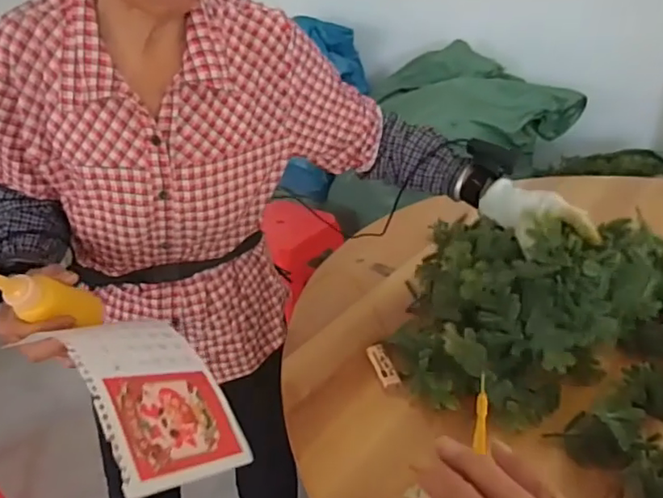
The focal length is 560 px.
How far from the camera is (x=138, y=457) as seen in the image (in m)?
0.423

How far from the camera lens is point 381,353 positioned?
744mm

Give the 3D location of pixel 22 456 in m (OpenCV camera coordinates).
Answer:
(-0.861, 0.577, 1.540)

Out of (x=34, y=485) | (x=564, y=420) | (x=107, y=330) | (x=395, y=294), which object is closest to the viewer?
(x=107, y=330)

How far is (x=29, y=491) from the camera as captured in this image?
1.500 m

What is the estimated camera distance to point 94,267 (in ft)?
2.538

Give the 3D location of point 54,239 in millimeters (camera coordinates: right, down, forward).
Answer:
(-348, -12, 694)

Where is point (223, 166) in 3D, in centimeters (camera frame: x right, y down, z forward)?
(-13.2, -10.1, 67.7)

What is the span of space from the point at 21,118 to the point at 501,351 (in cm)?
62.1

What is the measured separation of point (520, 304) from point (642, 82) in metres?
1.564

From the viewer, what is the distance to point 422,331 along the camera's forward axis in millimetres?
747

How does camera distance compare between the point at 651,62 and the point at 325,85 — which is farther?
the point at 651,62

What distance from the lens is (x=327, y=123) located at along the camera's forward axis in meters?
0.754

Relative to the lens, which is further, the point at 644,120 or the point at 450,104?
the point at 644,120

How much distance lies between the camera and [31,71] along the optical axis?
0.603 metres

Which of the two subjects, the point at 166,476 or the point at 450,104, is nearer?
the point at 166,476

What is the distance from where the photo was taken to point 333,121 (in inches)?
29.80

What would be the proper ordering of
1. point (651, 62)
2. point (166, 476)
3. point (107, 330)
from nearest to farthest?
point (166, 476) < point (107, 330) < point (651, 62)

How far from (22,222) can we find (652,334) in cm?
81.9

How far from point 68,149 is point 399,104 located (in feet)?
4.005

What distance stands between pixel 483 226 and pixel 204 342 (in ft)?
1.389

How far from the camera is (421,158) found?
30.69 inches

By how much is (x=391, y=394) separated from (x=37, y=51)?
1.854 ft
